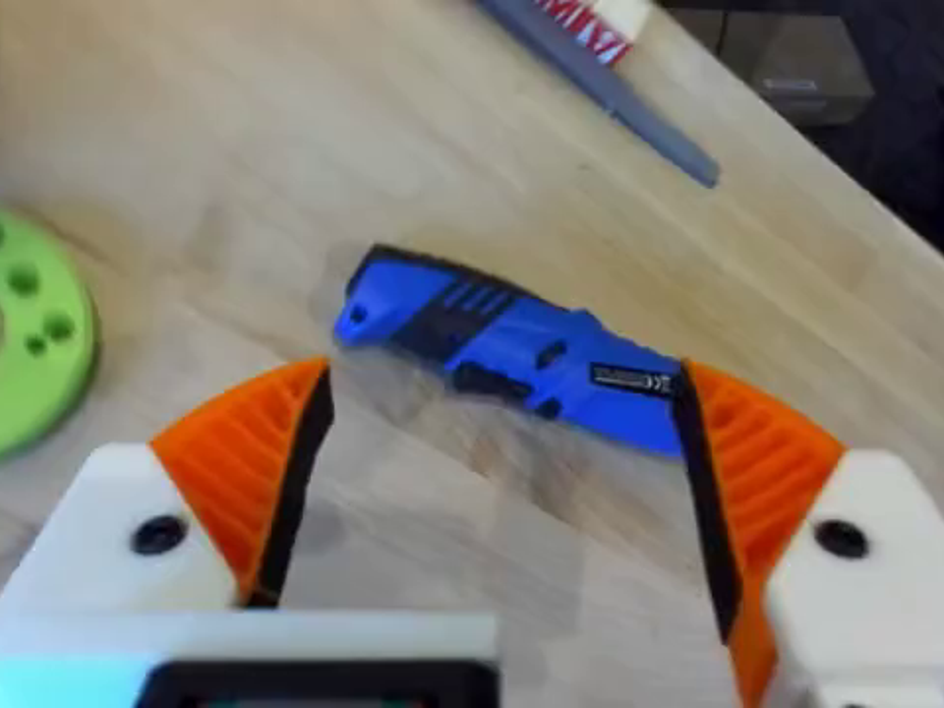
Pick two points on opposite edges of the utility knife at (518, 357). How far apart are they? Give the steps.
Actual span ~ 4.6 cm
Endpoints: (503, 399), (541, 300)
Apparent span = sqrt((541 - 503)**2 + (399 - 300)**2) = 106 px
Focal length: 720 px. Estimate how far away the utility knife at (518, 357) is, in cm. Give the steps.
Distance = focal length * actual span / apparent span = 720 * 4.6 / 106 = 31.2 cm
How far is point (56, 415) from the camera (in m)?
0.247
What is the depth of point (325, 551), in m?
0.288
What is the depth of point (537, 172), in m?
0.378
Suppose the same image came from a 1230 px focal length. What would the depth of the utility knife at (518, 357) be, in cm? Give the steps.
Distance = focal length * actual span / apparent span = 1230 * 4.6 / 106 = 53.4 cm
